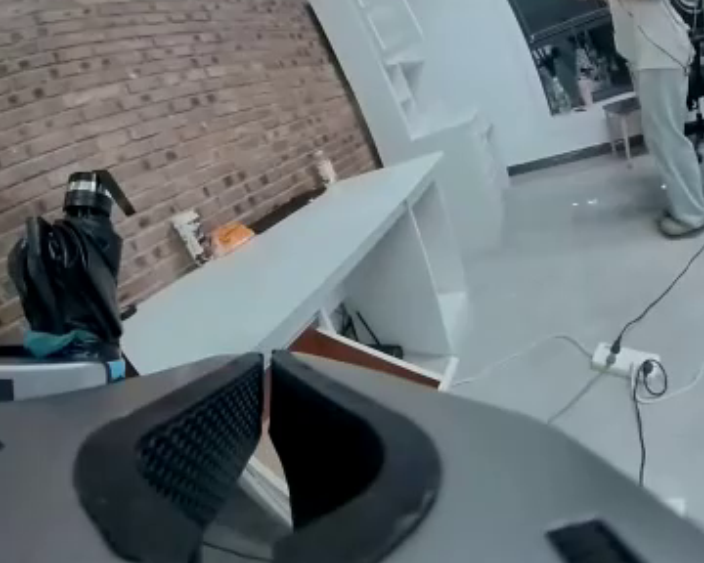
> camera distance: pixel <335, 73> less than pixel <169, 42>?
No
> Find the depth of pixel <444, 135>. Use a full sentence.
From the lens, pixel <444, 135> is about 1.5m away.
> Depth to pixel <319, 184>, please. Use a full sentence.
Relative to the camera, pixel <319, 184> sits at a depth of 1.4m.
